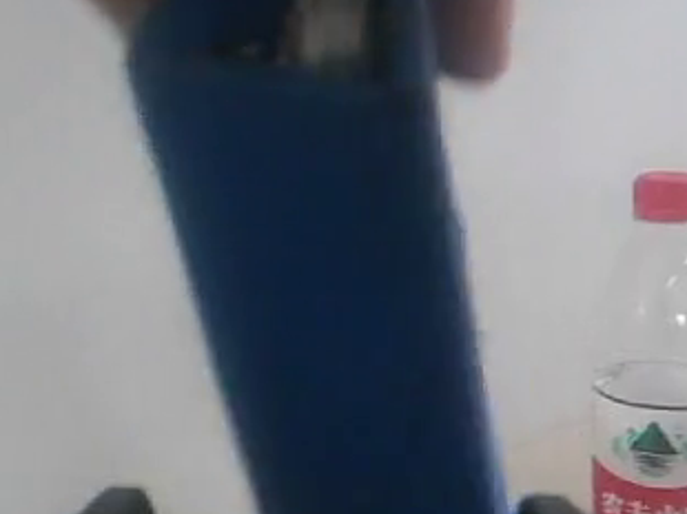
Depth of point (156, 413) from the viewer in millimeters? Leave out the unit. 583
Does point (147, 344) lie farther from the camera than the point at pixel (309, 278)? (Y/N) Y.
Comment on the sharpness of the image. Soft and blurry.
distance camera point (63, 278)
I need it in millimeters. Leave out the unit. 543
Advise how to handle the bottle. Keep it upright and grip gently.
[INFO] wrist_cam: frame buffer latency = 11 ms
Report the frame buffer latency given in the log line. The frame buffer latency is 11 ms.
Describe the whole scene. Fingers at the top hold a long, dark blue object in front of a pale wall. A clear plastic bottle with a red cap and a red and white label stands at the right, partly cut off by the edge. Two dark tips, probably the gripper's, show at the bottom.
